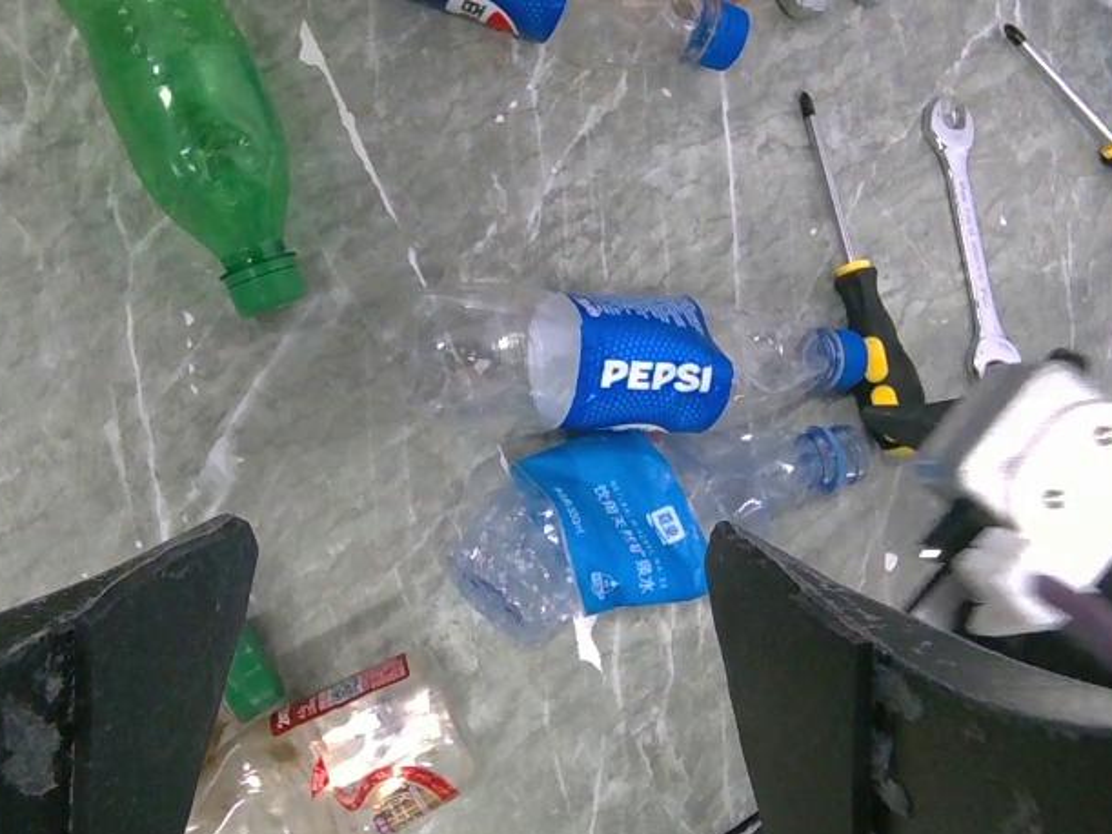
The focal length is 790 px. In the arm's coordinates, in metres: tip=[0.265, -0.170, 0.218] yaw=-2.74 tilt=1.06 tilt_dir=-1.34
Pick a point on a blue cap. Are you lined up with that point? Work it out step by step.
Blue cap: pixel (723, 50)
Going straight down, the gripper lands at: (360, 545)
Offset right in the picture ≈ 0.161 m
Offset up in the picture ≈ 0.243 m
Picture right, in the arm's axes = (cos(yaw), sin(yaw)) = (cos(-2.74), sin(-2.74)) = (-0.920, -0.391)
Picture up, in the arm's axes = (-sin(yaw), cos(yaw)) = (0.391, -0.920)
Move = offset right × picture right + offset up × picture up = 0.161 × (-0.920, -0.391) + 0.243 × (0.391, -0.920) = (-0.053, -0.287) m
New position = tip + move = (0.265, -0.170) + (-0.053, -0.287) = (0.212, -0.457) m
Length of the move = √((-0.053)² + (-0.287)²) = 0.292 m
Lined up (within 0.02 m)? 0.292 ≥ 0.02, so no
